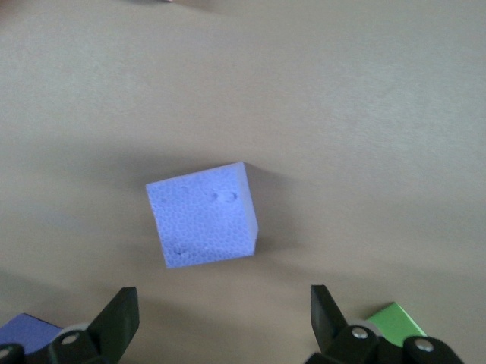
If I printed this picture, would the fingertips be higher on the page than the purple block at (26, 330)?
yes

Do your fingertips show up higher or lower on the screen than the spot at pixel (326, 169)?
lower

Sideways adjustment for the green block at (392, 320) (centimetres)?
right 13.0 centimetres

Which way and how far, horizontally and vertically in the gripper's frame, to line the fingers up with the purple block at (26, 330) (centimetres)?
left 19.1 centimetres and down 8.9 centimetres

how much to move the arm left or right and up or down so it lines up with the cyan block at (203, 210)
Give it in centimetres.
left 1.5 centimetres and up 3.9 centimetres

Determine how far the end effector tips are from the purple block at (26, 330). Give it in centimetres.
about 23.2 centimetres

